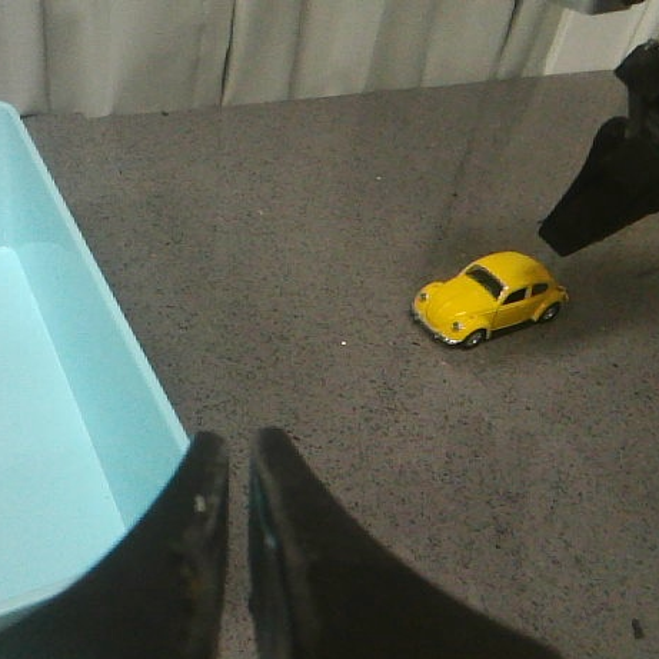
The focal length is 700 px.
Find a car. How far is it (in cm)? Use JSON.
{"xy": [505, 289], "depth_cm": 45.3}
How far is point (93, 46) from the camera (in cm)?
62.3
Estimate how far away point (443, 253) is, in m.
0.543
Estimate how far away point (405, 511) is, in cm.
35.7
